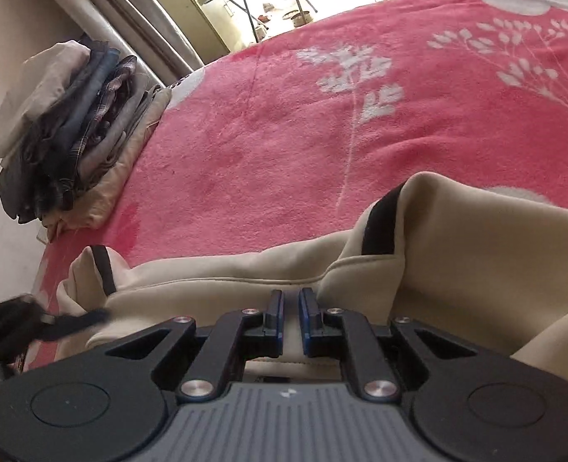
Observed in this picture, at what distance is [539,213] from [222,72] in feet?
1.388

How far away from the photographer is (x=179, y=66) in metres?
1.292

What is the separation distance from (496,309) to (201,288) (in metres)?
0.141

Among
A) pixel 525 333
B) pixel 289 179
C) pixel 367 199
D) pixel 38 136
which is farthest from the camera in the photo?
pixel 38 136

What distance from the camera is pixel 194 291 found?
159 mm

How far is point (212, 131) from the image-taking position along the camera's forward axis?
12.55 inches

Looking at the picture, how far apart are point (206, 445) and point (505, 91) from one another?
0.856 ft

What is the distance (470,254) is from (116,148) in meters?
0.419

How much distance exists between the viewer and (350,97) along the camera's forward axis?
24.1 centimetres

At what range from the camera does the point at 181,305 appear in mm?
162

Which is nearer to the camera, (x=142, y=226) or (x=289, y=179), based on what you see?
(x=289, y=179)

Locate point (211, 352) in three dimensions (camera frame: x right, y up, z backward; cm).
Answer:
(-1.8, -3.0, -7.2)

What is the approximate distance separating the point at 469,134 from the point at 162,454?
0.217 metres

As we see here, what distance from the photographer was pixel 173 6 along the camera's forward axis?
1317 millimetres

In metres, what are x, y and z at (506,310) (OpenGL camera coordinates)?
(0.091, -0.033, -0.102)

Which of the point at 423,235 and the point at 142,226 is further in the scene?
the point at 142,226

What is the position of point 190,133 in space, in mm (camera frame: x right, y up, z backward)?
(-110, 114, -343)

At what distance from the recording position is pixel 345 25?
322mm

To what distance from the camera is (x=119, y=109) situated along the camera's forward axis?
38.0 centimetres

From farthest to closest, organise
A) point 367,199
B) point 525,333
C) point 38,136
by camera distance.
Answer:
point 38,136
point 367,199
point 525,333

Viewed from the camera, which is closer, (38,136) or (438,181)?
(438,181)

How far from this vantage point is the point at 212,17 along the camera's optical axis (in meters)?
1.544

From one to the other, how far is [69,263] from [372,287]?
15.33 inches
